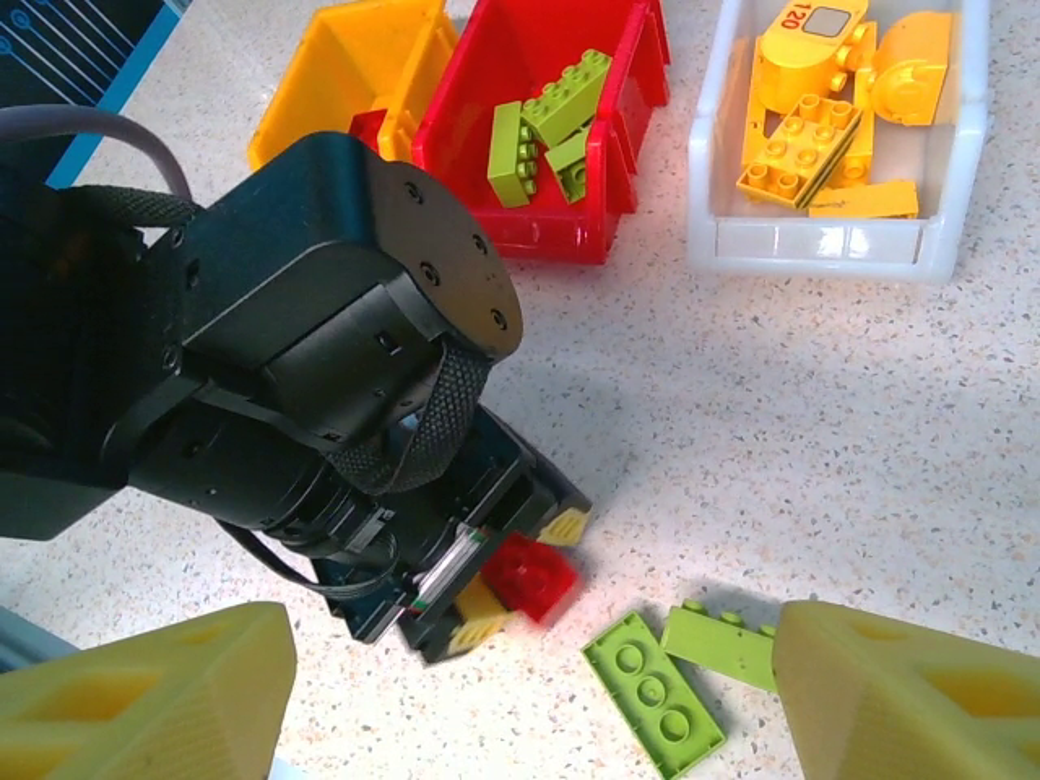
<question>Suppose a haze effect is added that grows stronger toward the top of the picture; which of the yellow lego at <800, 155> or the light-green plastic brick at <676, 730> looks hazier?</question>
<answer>The yellow lego</answer>
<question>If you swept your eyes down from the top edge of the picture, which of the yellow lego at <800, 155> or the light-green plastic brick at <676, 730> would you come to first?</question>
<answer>The yellow lego</answer>
